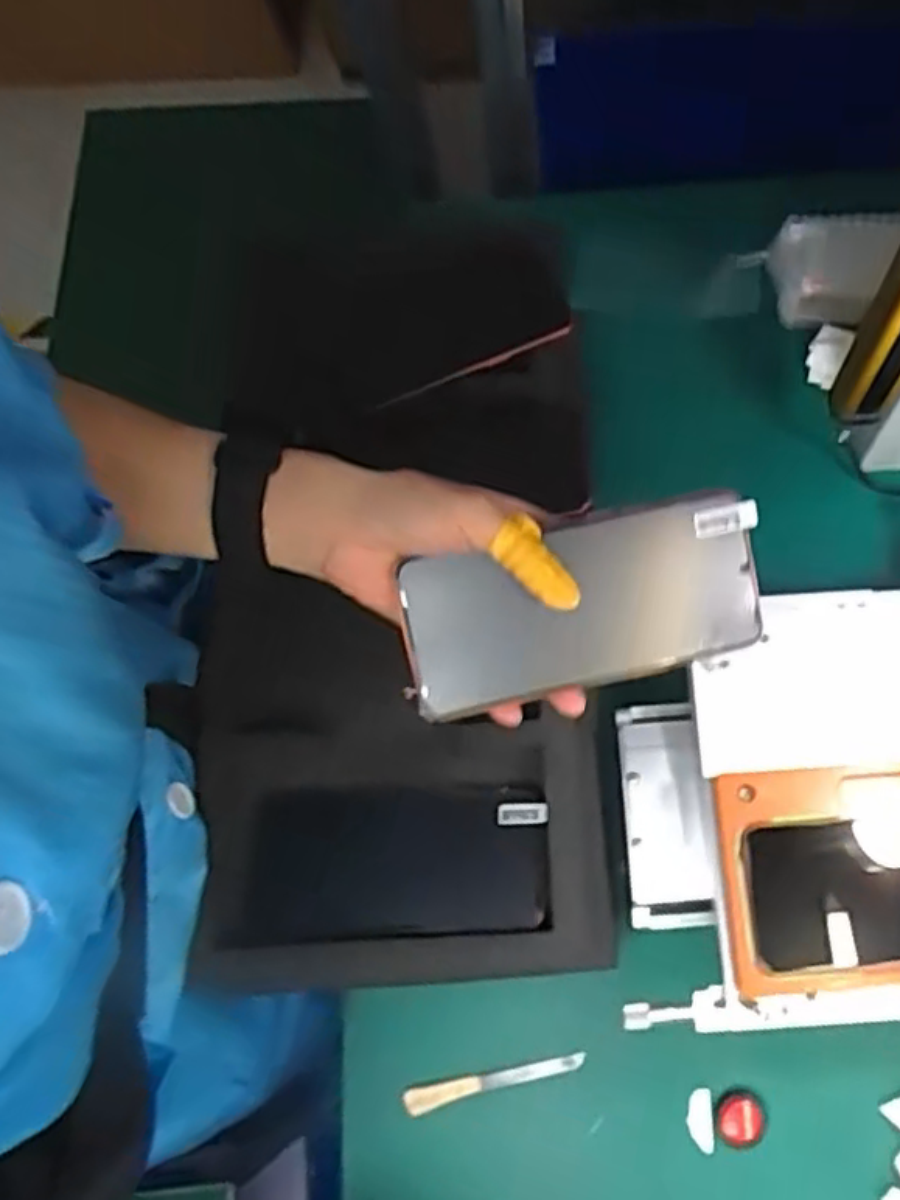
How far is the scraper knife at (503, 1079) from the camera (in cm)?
58.0
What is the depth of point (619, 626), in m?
0.405
